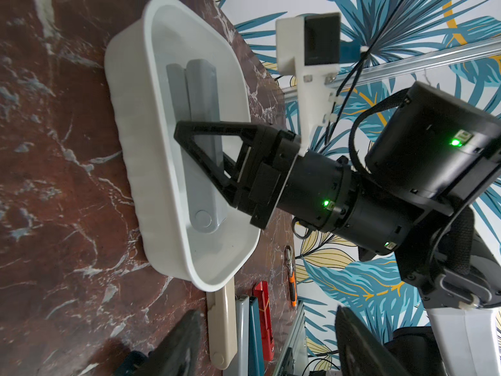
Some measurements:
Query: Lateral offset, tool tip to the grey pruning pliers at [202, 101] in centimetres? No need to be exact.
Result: left 5 centimetres
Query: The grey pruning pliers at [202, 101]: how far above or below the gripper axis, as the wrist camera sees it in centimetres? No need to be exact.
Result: up 7 centimetres
